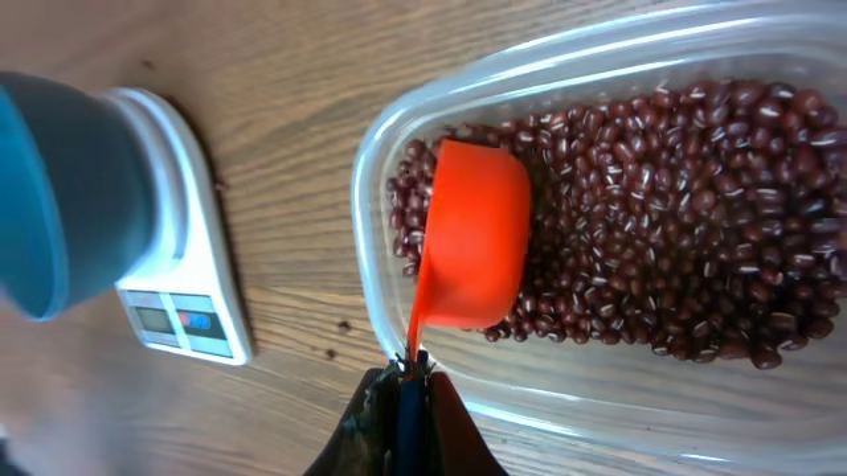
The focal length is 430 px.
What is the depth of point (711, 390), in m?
0.178
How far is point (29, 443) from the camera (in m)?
0.760
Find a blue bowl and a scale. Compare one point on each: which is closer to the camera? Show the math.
Blue bowl: at (77, 210), depth ≈ 24.1 cm
Scale: at (178, 291), depth ≈ 34.0 cm
Comparison: 24.1 < 34.0
Answer: blue bowl
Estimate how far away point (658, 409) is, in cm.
19.1
